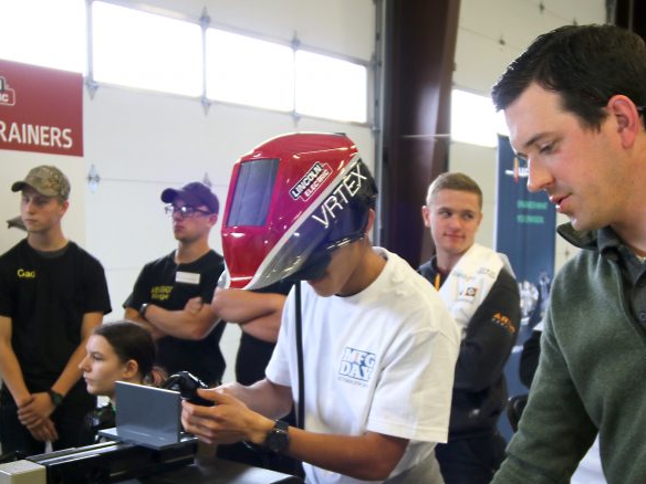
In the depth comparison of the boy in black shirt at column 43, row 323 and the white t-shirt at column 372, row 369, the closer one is the white t-shirt.
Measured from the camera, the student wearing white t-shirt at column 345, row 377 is 183 cm away.
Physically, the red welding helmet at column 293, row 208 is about 32 cm in length.
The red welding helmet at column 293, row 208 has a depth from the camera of 169 cm.
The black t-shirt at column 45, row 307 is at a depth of 332 cm.
